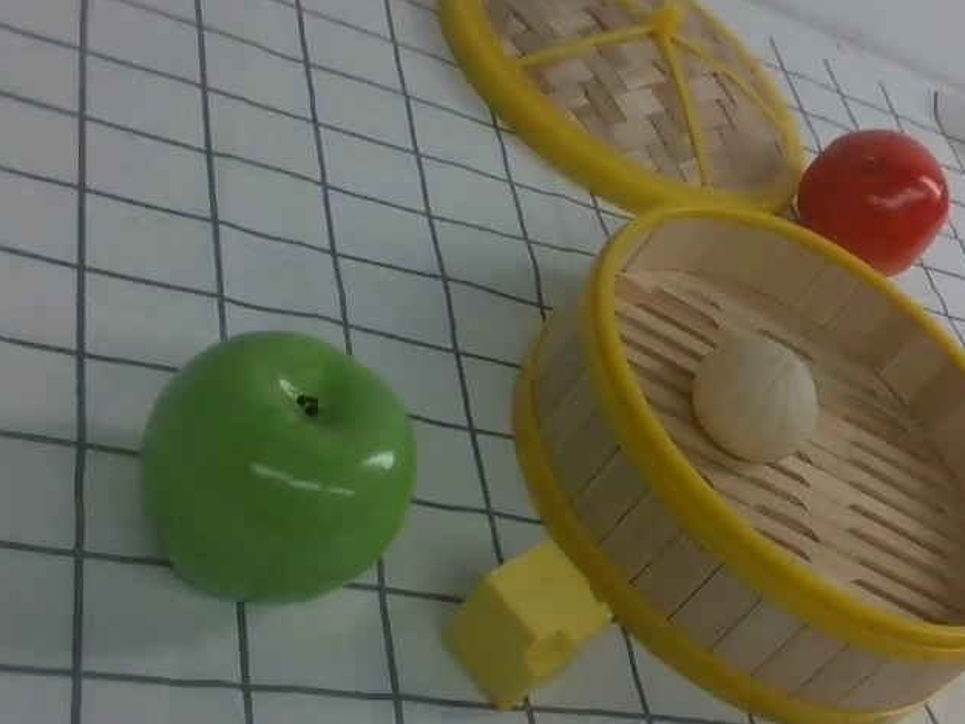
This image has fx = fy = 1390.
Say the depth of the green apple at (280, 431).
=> Depth: 39 cm.
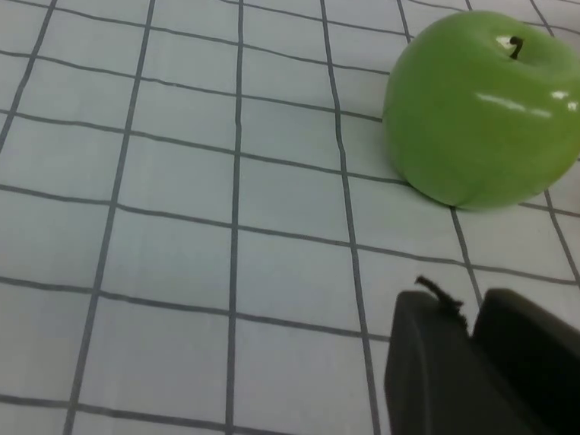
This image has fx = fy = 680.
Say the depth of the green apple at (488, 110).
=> Depth: 26 cm.
